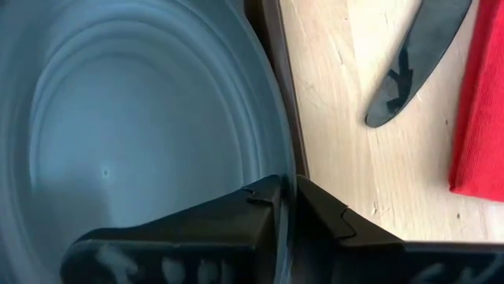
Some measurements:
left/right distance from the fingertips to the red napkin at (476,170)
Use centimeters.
Right: 9.5cm
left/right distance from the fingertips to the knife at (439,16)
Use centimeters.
Right: 8.2cm
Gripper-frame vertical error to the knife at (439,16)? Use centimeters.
Up: 7.2cm
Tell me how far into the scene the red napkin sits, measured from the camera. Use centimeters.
Around 12.0cm
